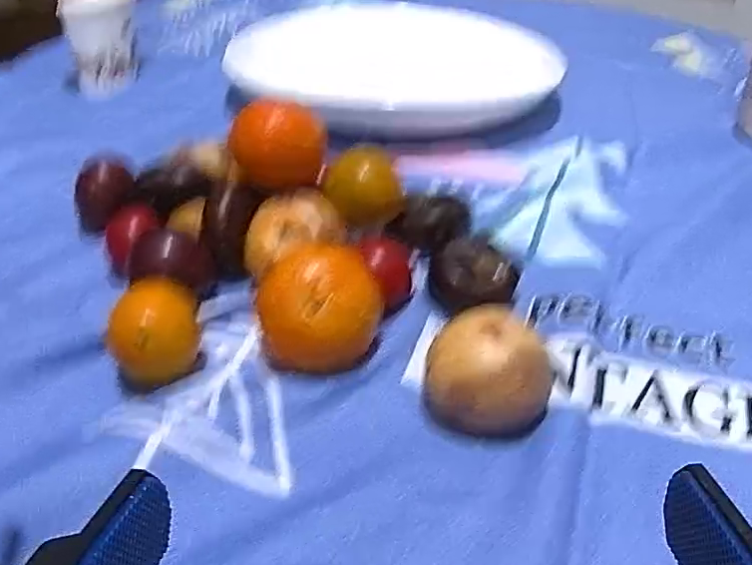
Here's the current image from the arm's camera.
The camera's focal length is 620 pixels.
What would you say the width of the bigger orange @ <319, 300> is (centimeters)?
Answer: 4.6 centimeters
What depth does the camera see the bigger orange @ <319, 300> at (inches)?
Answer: 8.4 inches
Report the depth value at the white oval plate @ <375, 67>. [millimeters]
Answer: 479 millimeters
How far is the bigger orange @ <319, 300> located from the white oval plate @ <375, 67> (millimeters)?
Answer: 327 millimeters
